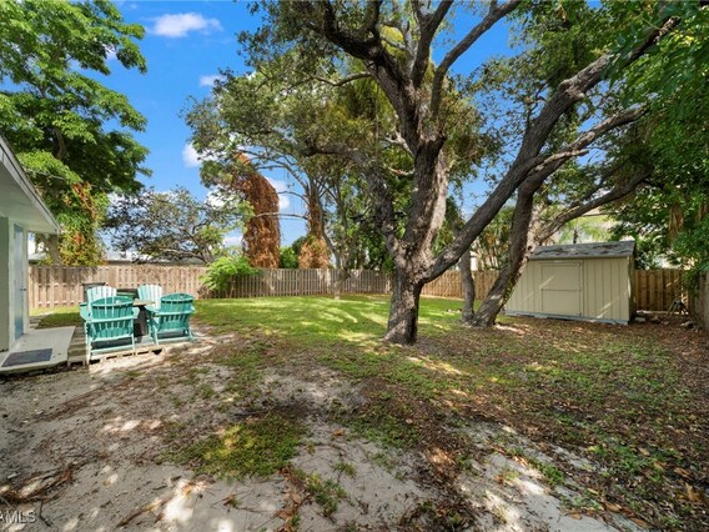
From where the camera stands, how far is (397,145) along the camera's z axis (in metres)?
7.85

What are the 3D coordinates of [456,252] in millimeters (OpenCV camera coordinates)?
(1820, -239, 6053)

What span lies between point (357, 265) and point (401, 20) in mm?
16303

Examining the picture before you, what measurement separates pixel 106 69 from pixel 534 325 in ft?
54.7

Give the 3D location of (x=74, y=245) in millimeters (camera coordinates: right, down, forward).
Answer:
(-11932, -883, 14067)

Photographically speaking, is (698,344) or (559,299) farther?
(559,299)

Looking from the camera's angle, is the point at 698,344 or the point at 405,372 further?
the point at 698,344

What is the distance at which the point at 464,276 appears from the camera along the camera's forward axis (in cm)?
986

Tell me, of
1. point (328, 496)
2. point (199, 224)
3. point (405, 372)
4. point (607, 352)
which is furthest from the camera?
point (199, 224)

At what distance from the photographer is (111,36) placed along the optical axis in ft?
38.0

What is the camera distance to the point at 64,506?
2.07 m

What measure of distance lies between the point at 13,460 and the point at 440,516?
10.6 feet

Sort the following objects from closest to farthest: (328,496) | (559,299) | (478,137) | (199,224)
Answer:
1. (328,496)
2. (478,137)
3. (559,299)
4. (199,224)

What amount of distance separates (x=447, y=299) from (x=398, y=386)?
47.6ft

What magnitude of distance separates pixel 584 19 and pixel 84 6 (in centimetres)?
1505

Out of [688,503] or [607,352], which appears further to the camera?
[607,352]

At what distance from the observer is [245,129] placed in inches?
332

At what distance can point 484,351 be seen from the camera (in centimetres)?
615

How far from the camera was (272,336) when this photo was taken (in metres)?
6.88

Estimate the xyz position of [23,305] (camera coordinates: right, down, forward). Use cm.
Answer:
(-691, 82, 687)

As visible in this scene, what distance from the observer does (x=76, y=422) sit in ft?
10.4

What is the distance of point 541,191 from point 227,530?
10.4m

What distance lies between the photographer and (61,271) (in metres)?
12.1
